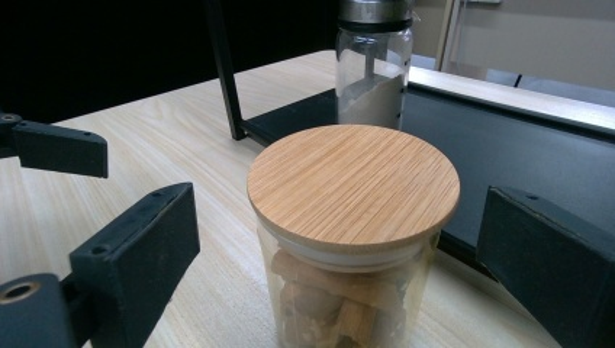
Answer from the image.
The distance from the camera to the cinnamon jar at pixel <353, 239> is 8cm.
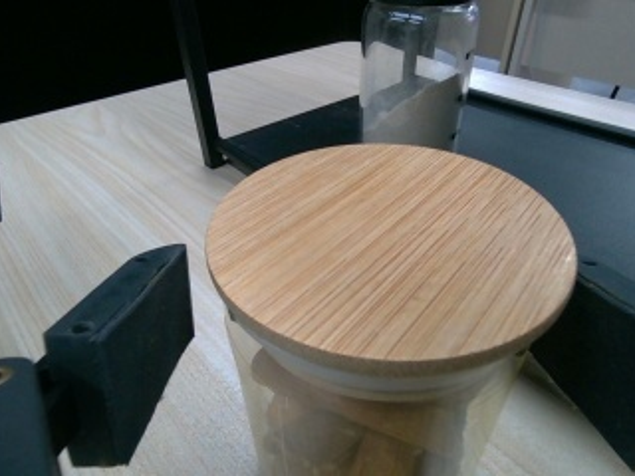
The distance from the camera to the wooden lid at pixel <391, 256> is 7cm.
